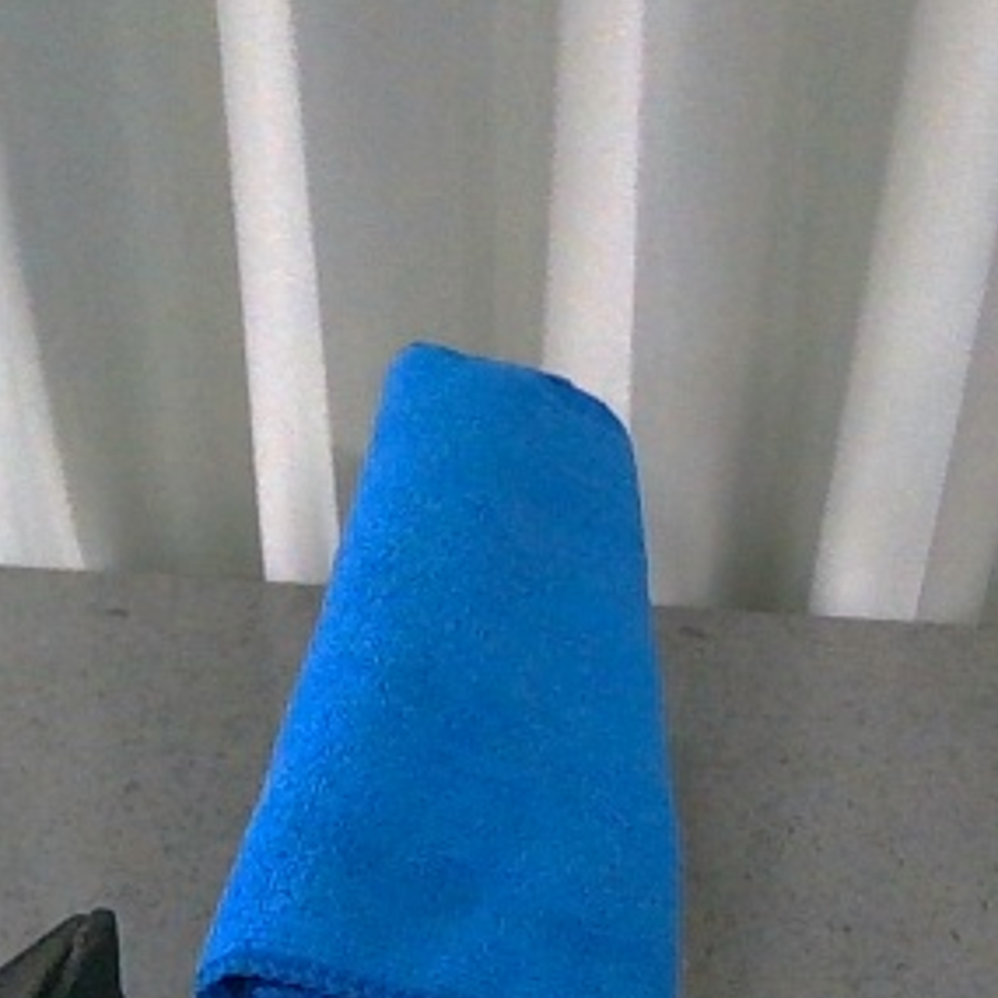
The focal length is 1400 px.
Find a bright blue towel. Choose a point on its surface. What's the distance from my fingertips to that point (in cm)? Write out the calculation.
Where the fingertips would meet: pixel (675, 973), depth ≈ 10.2 cm
Bright blue towel: pixel (449, 919), depth ≈ 30.8 cm
Forward = object depth − fingertip depth = 30.8 − 10.2 = 20.6 cm
Right of the fingertips ≈ -3.1 cm
Down from the fingertips ≈ 3.1 cm
Straight-line distance = √(forward² + right² + down²) = √(20.6² + (-3.1)² + 3.1²) = 21.1 cm
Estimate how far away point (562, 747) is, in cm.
35.5
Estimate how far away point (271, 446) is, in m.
0.68
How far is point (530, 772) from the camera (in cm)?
34.5
